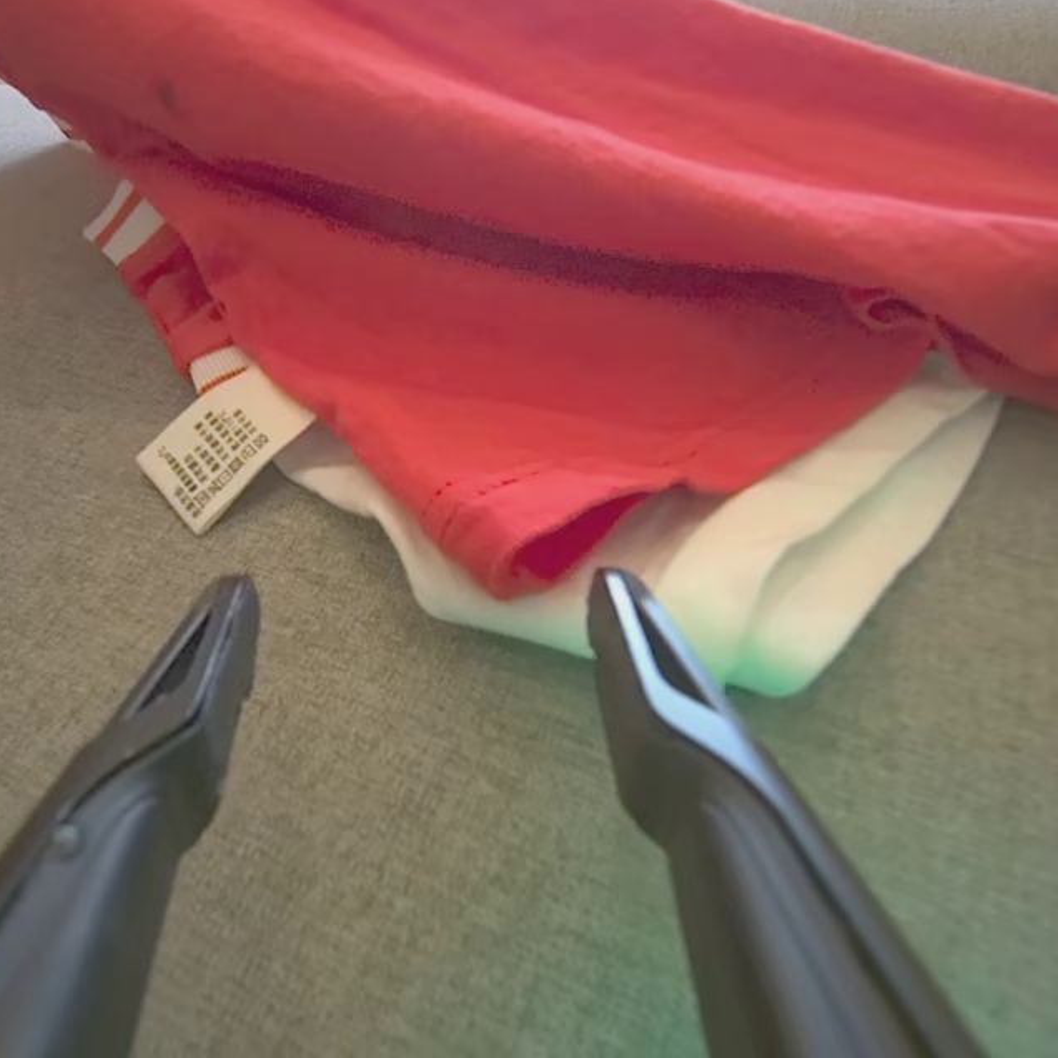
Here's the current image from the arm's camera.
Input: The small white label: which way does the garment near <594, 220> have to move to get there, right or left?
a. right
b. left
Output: b
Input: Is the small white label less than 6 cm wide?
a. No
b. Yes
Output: b
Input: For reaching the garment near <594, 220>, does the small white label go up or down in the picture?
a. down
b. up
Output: b
